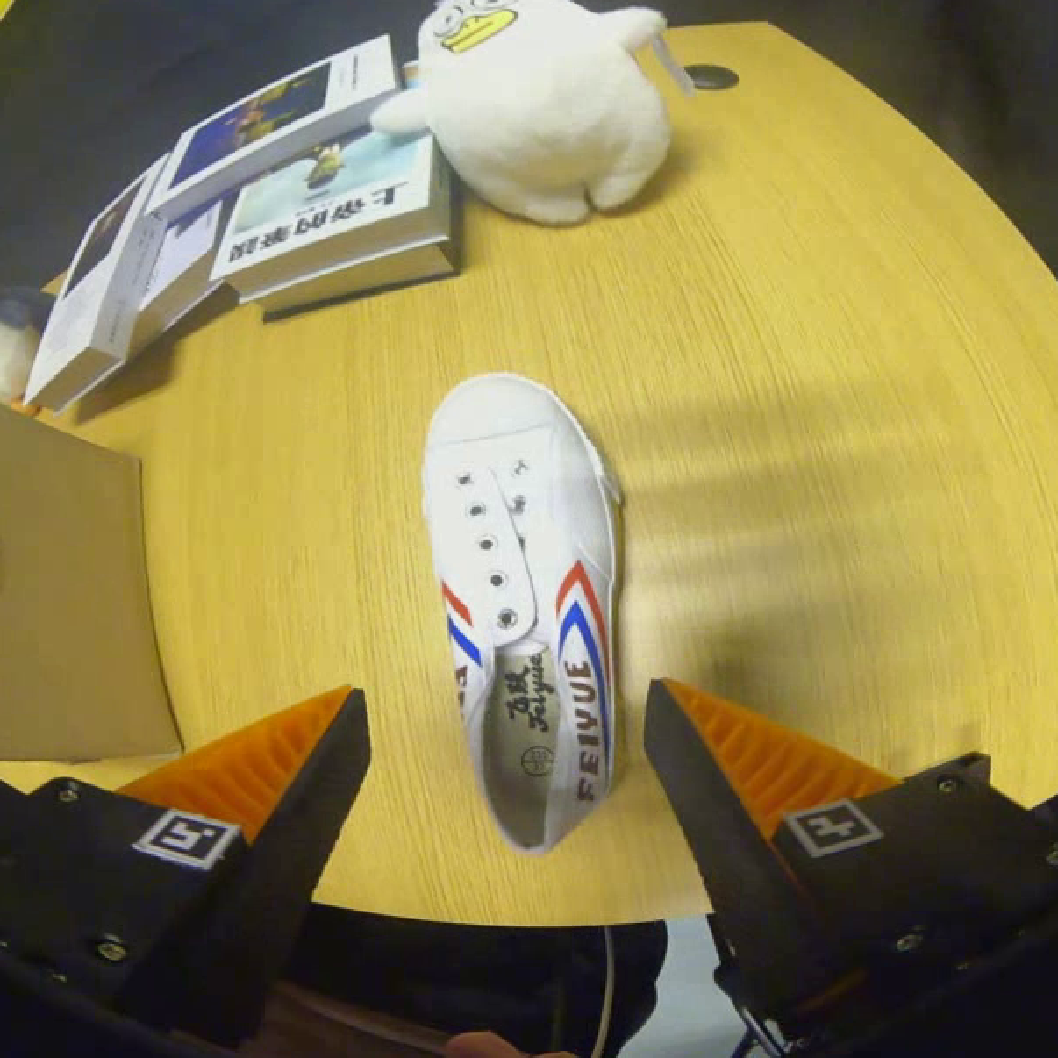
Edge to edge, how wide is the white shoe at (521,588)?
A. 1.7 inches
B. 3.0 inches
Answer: B
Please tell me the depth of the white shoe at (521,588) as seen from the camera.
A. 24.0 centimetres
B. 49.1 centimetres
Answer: A
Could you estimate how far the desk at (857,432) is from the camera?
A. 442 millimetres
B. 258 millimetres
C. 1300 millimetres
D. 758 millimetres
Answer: B
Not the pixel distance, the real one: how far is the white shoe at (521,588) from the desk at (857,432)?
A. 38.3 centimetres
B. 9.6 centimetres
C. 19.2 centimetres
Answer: C
